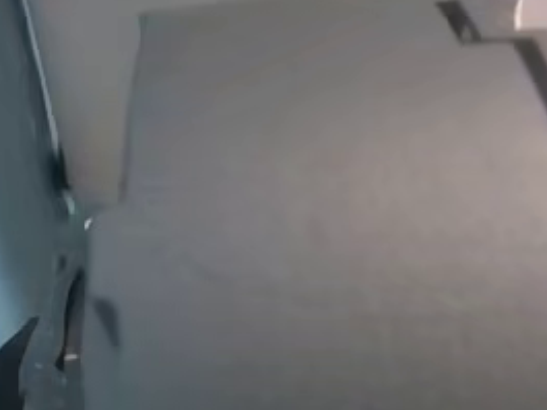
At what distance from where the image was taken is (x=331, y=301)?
0.205 feet

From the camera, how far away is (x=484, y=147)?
0.227 ft

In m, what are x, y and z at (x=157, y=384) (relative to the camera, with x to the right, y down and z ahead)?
(-0.009, 0.013, 0.060)

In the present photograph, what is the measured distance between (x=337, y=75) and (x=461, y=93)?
1.1 cm

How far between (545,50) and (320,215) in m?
0.027

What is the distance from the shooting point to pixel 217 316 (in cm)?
6.2

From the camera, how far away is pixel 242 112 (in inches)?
2.84

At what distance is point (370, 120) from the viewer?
0.071m

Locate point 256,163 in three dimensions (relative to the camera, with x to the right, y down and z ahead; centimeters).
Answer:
(-0.2, -0.3, 6.9)

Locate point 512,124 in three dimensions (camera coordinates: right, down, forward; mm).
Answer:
(20, -7, 70)

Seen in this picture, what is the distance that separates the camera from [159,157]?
7.0 centimetres

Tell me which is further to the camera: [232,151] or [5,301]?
[5,301]

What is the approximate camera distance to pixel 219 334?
61mm

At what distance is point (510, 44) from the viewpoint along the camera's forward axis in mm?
76

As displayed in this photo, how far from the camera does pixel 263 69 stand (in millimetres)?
76

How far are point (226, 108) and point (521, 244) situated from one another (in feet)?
0.090
